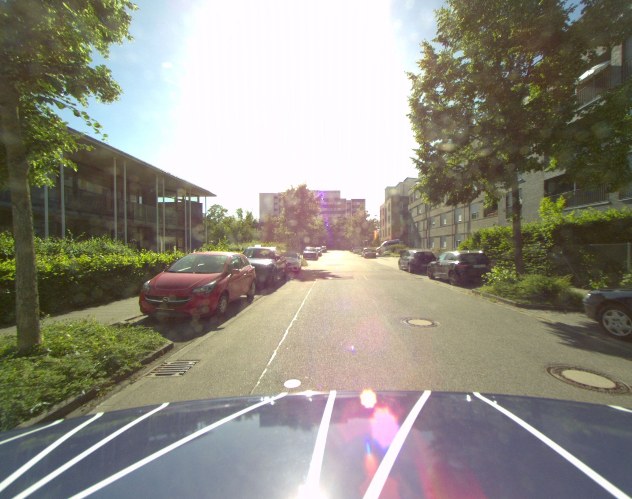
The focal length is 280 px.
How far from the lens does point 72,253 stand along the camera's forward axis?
11126 millimetres

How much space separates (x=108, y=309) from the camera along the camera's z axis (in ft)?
25.1

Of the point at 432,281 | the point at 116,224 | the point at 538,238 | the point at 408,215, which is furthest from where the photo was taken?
the point at 408,215

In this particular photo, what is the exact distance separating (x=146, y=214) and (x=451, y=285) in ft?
66.5

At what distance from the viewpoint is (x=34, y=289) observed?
638cm

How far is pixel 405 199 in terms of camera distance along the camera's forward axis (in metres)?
62.0

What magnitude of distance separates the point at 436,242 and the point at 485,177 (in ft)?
113

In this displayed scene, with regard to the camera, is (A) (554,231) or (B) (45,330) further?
(A) (554,231)

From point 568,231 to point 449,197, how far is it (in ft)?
15.0

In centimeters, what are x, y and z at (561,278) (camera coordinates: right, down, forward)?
(932, 110, 993)

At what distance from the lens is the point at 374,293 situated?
1001cm

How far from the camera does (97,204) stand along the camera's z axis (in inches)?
651

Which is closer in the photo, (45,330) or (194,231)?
(45,330)

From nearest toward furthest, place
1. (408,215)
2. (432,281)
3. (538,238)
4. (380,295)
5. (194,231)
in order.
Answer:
1. (380,295)
2. (538,238)
3. (432,281)
4. (194,231)
5. (408,215)

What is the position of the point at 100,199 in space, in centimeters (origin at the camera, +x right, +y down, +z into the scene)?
(-1209, -283, 1671)

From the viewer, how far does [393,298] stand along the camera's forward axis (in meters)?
9.05

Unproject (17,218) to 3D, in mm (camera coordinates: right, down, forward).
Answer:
(-3254, -339, 3292)

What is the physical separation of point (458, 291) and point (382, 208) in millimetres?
66093

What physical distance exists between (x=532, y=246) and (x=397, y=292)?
6502 millimetres

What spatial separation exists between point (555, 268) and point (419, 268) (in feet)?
23.4

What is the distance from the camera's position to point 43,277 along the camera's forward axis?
262 inches

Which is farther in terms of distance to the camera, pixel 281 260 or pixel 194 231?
pixel 194 231

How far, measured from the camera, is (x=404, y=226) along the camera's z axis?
62030 millimetres
